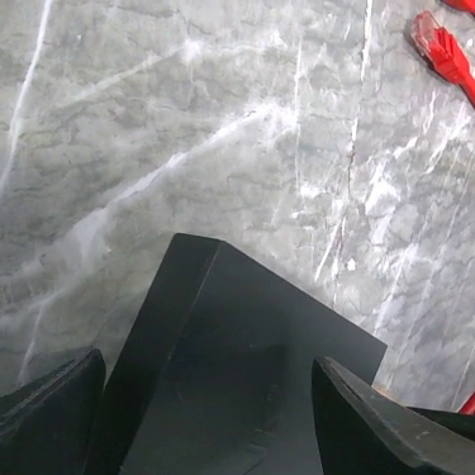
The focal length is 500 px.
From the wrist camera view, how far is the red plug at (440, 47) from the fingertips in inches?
6.8 inches.
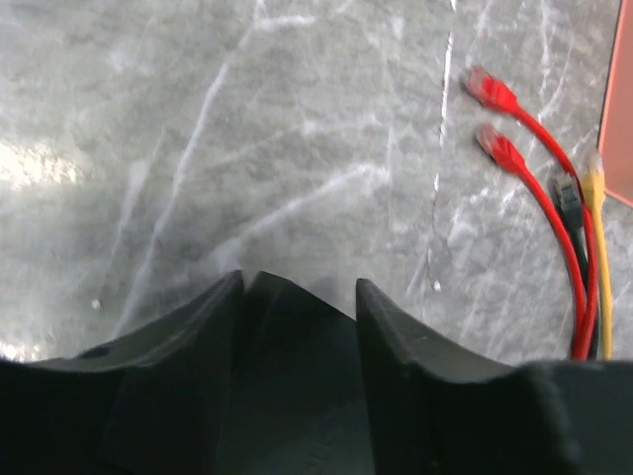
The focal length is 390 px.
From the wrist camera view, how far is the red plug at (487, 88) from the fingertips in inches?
6.7 inches.
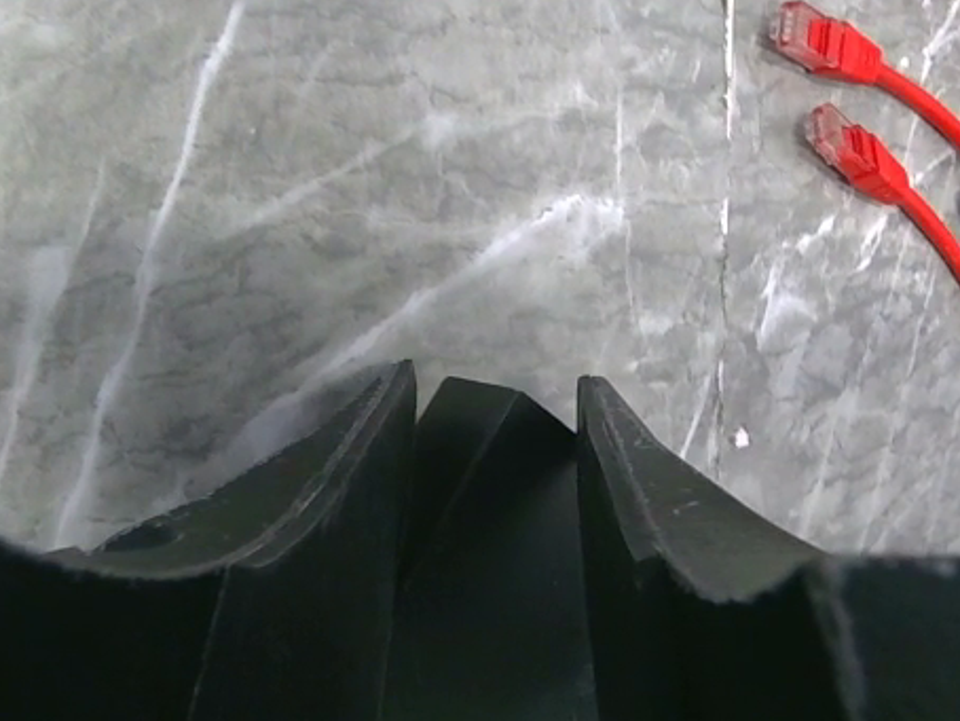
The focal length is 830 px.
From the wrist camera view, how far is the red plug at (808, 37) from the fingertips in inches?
5.3 inches.
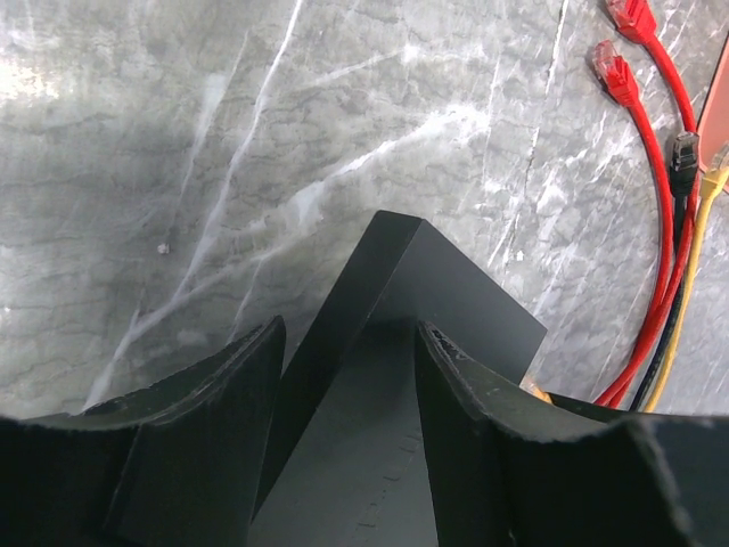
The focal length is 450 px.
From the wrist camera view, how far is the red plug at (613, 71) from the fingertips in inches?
7.4 inches.
